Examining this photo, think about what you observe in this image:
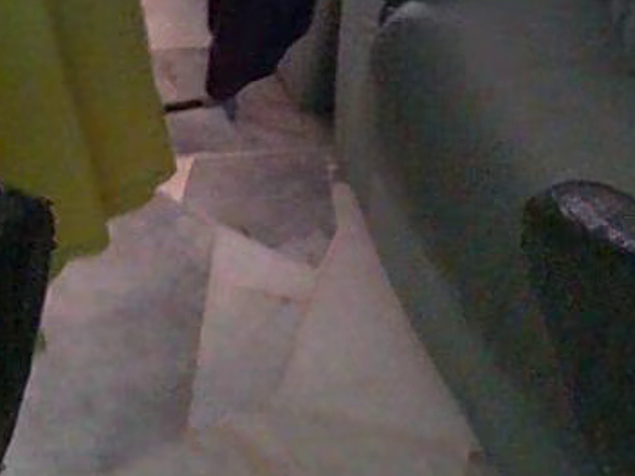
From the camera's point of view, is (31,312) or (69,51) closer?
(31,312)

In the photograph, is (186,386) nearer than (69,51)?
No

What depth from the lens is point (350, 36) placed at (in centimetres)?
87.7

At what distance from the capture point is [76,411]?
87.1 centimetres

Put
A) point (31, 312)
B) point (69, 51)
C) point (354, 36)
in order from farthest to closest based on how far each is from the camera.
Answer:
point (354, 36)
point (69, 51)
point (31, 312)

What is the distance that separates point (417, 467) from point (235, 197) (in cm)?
46.1

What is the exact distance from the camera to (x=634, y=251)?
81 millimetres

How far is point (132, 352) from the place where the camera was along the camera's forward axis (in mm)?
935

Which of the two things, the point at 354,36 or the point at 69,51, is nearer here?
the point at 69,51

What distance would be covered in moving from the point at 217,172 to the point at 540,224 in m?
1.067

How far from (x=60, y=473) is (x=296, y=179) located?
1.789ft

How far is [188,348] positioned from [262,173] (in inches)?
12.78

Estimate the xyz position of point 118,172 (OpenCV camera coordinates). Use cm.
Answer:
(-21.5, -7.1, 77.3)

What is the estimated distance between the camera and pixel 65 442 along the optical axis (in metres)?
0.848

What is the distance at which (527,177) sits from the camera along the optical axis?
61.6cm

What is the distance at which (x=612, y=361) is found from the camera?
87 millimetres

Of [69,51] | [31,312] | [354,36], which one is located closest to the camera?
[31,312]

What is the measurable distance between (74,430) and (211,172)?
0.451m

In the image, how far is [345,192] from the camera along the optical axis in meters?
1.136

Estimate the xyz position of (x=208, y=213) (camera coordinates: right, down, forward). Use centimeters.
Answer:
(-16.5, -3.7, 109.5)

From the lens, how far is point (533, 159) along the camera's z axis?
2.027 feet

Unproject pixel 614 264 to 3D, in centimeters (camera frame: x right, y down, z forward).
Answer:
(3.2, 0.3, 8.4)

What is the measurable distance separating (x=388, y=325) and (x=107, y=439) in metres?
0.380
